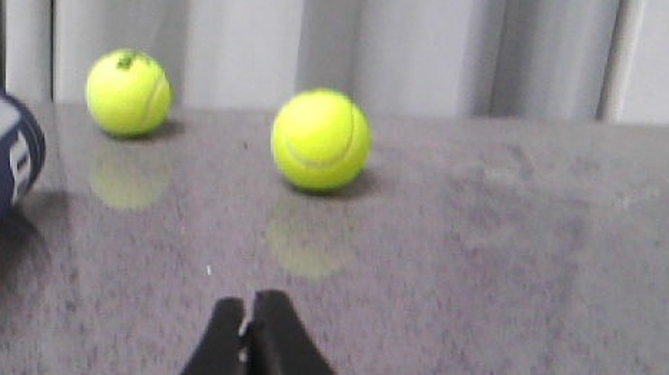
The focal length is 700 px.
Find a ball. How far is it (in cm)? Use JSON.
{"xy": [320, 132], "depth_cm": 46.1}
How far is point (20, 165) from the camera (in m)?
0.394
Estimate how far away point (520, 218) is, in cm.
46.0
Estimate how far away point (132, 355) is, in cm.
29.8
